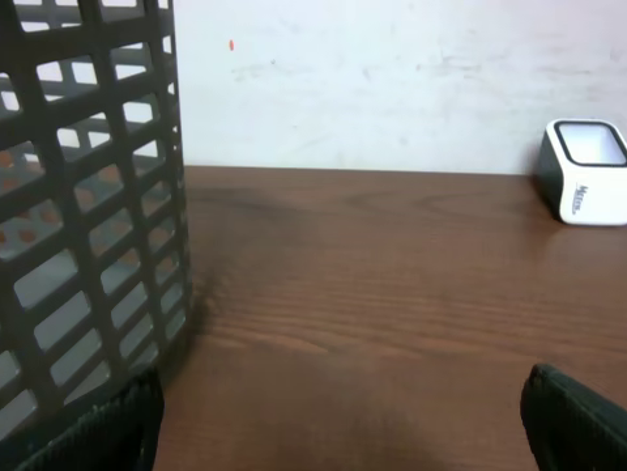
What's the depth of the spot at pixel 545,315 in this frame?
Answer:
About 13.3 inches.
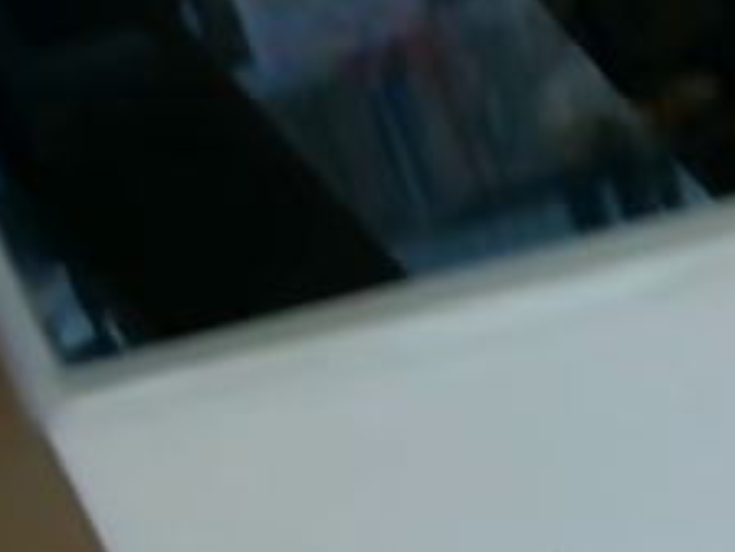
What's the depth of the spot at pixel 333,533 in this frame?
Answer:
About 30.1 inches.
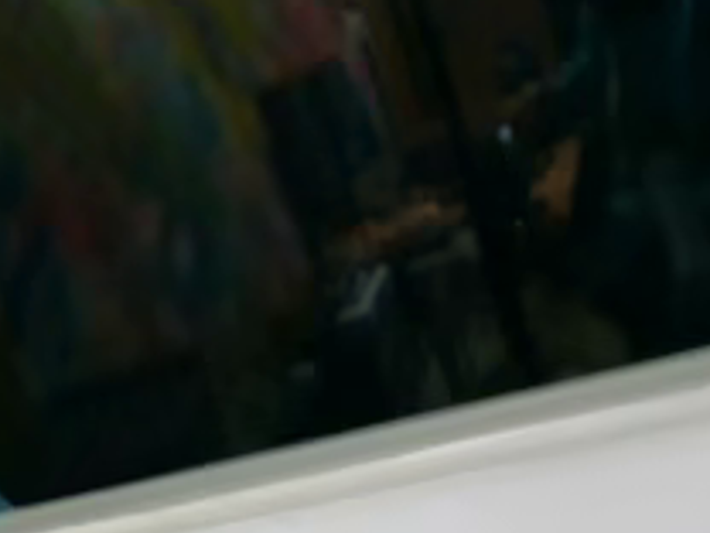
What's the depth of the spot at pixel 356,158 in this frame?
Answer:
About 29.3 inches.
